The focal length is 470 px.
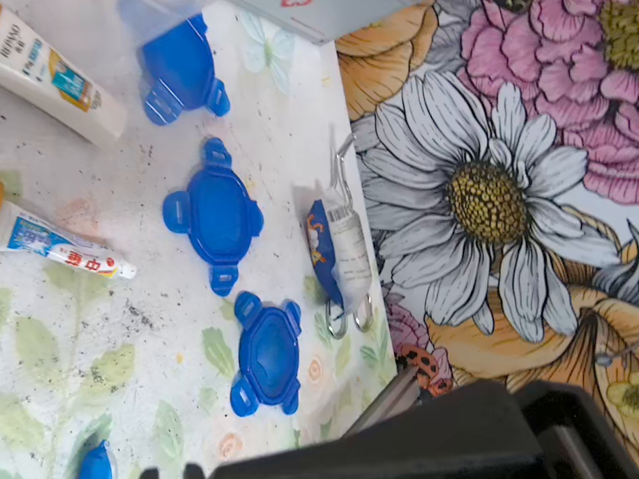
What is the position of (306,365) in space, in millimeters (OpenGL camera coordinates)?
(-18, -122, -510)

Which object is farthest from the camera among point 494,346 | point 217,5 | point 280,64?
point 494,346

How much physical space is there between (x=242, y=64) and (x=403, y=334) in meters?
0.450

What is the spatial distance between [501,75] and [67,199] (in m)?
0.536

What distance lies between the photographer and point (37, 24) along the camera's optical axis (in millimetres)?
268

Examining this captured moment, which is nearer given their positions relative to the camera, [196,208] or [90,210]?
[90,210]

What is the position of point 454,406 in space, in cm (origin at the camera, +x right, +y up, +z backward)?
(3.2, -4.0, -13.9)

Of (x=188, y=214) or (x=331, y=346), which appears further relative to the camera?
(x=331, y=346)

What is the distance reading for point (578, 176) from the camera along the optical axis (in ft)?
2.074

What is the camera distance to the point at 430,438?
132 millimetres

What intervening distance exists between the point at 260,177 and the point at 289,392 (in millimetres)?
200

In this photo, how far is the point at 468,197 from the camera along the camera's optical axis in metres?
0.682

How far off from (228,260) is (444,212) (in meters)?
0.375

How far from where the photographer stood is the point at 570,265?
65.5 cm

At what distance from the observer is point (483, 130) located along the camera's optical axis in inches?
25.91

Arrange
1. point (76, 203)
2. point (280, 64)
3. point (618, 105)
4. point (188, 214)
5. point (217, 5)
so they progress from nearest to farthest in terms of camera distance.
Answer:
point (76, 203)
point (188, 214)
point (217, 5)
point (280, 64)
point (618, 105)

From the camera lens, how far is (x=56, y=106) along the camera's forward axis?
257mm

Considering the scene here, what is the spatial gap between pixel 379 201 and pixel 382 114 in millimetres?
114

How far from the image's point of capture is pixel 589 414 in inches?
5.84

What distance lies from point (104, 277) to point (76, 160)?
7.8cm

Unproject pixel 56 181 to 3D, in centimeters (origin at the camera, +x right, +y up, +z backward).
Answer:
(-16.8, 3.6, -27.1)

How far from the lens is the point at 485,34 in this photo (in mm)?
634

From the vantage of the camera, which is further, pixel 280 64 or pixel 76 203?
pixel 280 64
